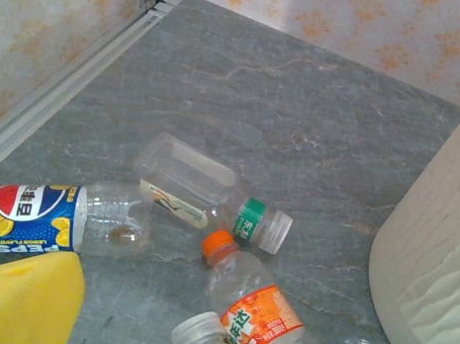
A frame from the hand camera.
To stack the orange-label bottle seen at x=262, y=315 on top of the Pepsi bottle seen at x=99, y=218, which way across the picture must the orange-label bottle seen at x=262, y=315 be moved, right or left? left
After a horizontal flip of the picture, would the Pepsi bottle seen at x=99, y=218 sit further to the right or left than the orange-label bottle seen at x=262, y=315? right
